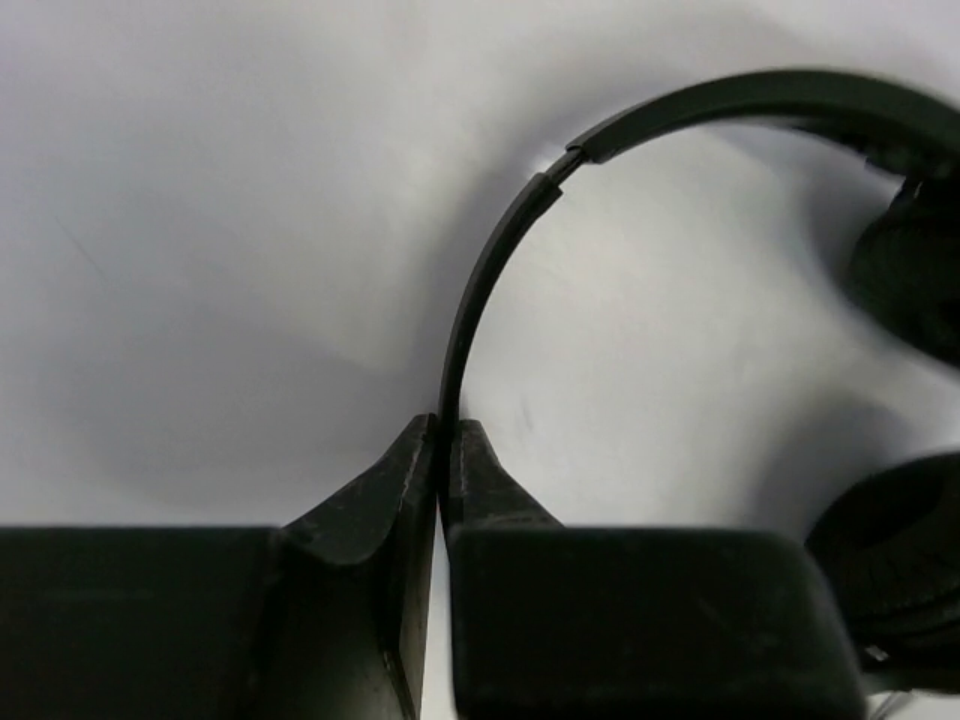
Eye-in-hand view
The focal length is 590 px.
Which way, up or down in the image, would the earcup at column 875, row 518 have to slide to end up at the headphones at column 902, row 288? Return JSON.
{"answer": "up"}

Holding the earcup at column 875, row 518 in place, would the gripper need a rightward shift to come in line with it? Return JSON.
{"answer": true}

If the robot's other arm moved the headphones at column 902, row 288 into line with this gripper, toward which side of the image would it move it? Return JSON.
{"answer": "left"}

